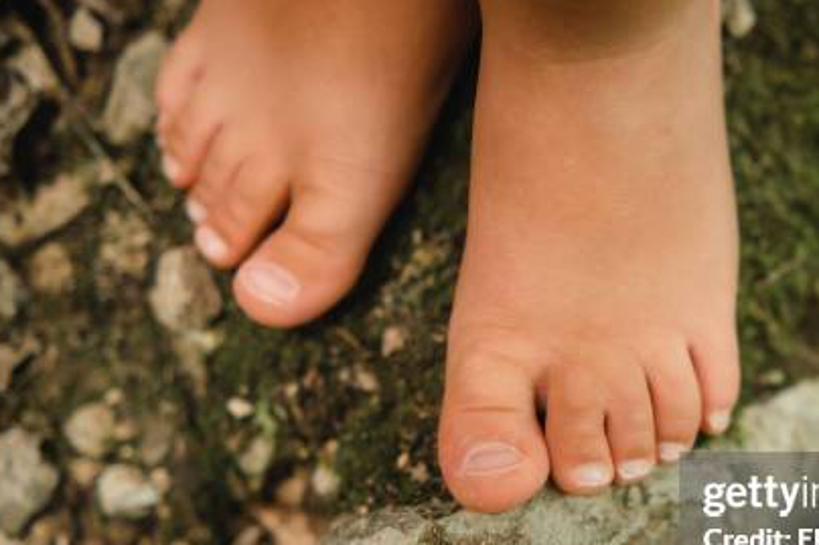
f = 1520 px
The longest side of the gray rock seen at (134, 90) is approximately 3.0 cm.
